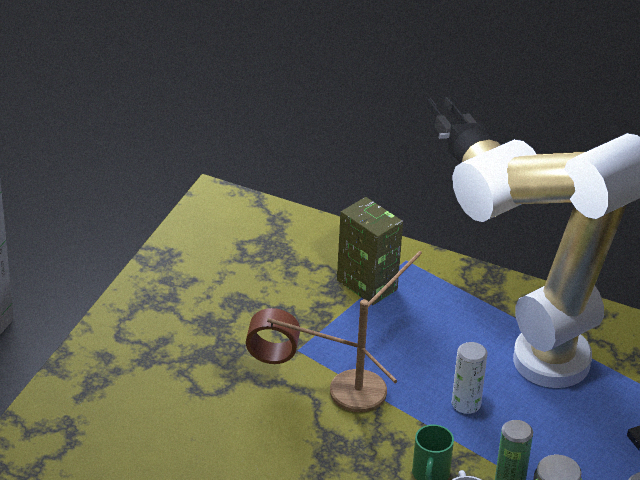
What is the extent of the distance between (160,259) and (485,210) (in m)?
0.756

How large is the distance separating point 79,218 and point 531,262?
1146 mm

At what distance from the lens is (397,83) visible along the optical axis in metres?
5.220

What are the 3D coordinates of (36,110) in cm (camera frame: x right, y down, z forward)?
(-77.2, -35.3, 506.2)

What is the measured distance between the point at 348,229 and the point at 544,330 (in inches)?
16.90

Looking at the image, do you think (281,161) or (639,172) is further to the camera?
(281,161)

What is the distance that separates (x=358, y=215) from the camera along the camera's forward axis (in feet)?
11.392

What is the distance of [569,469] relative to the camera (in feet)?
10.170

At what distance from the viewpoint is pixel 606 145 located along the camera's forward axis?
307.1cm

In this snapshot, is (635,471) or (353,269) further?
(353,269)

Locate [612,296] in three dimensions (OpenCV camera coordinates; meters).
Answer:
(0.717, 0.139, 4.555)

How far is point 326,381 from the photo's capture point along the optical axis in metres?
3.376

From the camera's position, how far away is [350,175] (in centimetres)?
488.9

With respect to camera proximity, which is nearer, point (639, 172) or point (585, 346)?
point (639, 172)

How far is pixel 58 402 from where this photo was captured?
331.1 cm

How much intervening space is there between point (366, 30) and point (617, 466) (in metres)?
2.434

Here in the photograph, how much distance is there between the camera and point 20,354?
4.325 meters
